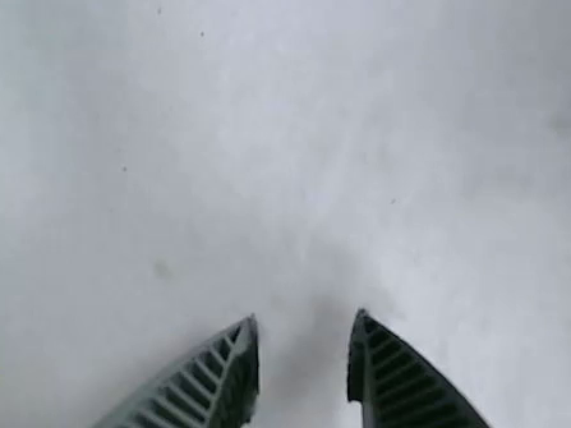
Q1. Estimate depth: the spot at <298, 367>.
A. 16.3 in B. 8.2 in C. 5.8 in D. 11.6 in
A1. C.

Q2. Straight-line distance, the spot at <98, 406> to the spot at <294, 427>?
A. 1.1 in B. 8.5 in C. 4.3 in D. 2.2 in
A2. D.

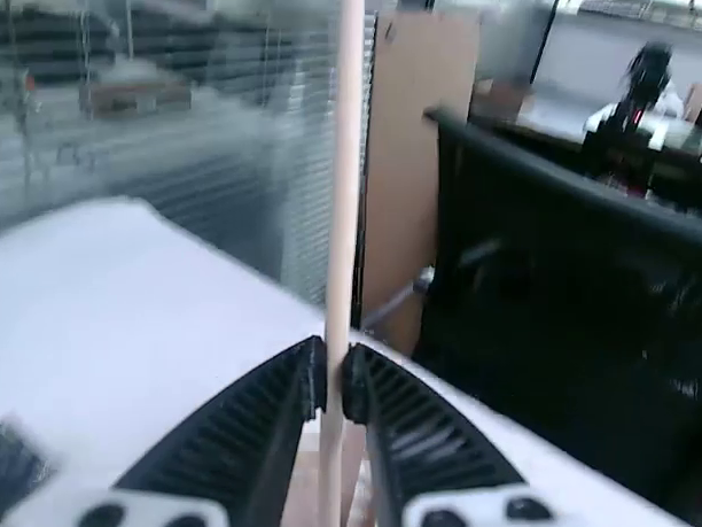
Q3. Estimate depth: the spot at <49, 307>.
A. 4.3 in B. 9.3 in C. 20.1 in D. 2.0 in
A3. C.

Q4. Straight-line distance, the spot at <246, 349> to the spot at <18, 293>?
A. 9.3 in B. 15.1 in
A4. A.

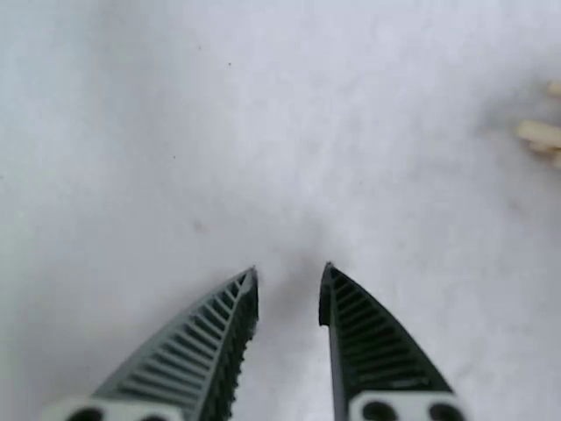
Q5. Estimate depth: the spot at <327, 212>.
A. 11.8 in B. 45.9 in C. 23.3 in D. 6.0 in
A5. D.

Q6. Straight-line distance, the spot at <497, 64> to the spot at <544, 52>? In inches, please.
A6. 0.6 in

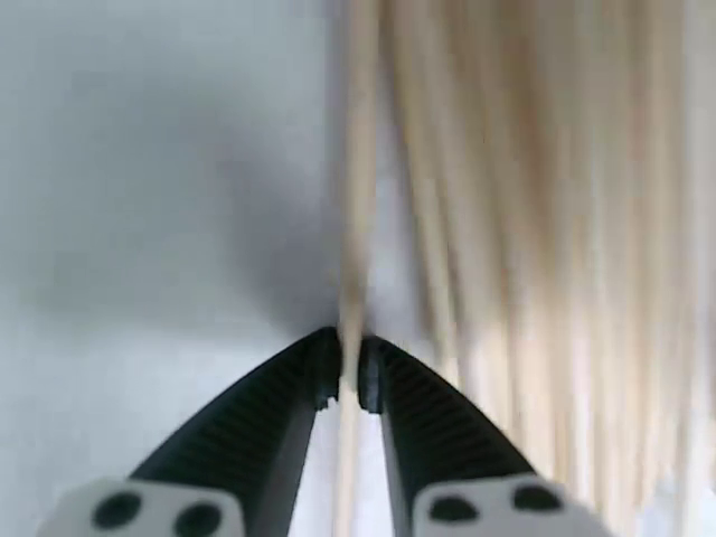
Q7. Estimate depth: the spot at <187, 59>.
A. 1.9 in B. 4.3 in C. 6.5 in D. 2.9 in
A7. B.

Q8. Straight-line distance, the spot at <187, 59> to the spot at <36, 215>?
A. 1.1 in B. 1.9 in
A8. B.

